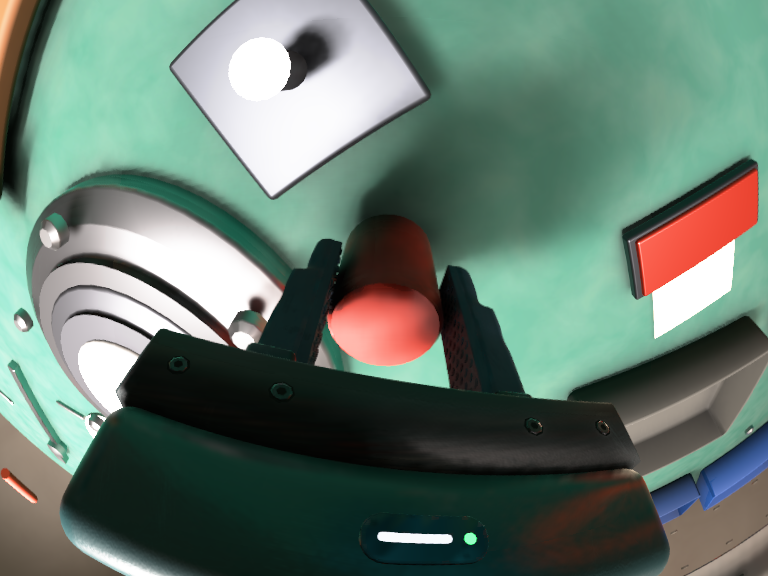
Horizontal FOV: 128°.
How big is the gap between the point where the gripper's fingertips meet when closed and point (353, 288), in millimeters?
33

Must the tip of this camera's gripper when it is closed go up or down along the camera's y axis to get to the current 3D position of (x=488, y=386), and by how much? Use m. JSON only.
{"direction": "down", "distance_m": 0.034}

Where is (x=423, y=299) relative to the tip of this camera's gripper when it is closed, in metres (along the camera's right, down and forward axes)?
(0.011, 0.011, -0.028)

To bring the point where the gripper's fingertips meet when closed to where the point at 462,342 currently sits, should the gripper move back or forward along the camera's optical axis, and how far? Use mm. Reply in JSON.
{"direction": "back", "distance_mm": 42}

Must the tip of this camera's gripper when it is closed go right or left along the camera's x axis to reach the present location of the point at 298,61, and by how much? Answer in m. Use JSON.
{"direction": "left", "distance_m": 0.032}

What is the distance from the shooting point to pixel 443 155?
152mm

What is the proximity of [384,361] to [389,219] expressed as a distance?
0.067m

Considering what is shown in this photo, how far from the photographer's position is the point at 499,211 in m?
0.167

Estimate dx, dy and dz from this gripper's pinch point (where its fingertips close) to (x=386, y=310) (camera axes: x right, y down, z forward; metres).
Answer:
(-0.002, 0.015, -0.025)

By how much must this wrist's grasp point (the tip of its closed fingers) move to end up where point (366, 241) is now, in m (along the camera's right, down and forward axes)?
(-0.011, -0.013, -0.005)

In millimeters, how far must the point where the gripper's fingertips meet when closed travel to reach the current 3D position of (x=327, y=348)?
73

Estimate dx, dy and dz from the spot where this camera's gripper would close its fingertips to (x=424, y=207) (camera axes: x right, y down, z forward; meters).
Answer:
(0.017, -0.033, 0.015)

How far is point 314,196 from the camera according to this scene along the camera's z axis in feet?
0.543

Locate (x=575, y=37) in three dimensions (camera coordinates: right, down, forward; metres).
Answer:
(0.090, -0.117, 0.114)

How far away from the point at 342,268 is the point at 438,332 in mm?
48

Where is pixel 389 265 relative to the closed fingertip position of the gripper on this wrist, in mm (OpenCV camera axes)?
(-1, -1, -25)

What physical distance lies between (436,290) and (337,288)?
3.8cm

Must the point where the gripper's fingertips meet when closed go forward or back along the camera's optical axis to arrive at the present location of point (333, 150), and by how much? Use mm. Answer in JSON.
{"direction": "back", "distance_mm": 27}

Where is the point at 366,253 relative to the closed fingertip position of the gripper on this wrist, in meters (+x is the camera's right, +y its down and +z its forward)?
(-0.010, -0.007, -0.015)

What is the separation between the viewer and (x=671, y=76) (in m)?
0.114
